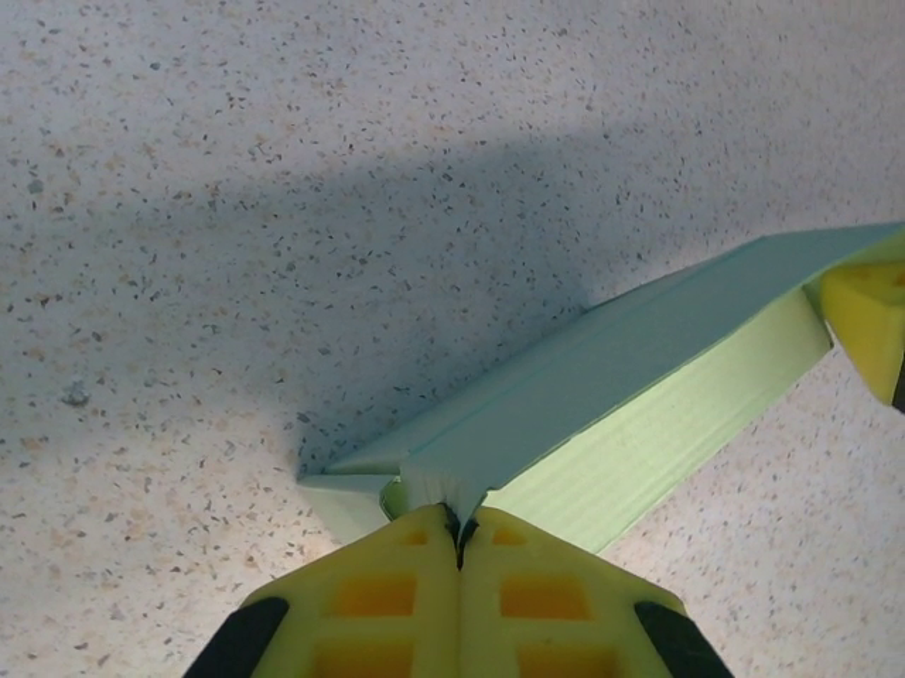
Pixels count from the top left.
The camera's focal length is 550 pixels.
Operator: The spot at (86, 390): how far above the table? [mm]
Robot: It's 0 millimeters up.
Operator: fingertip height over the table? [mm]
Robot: The tips are 122 millimeters up.
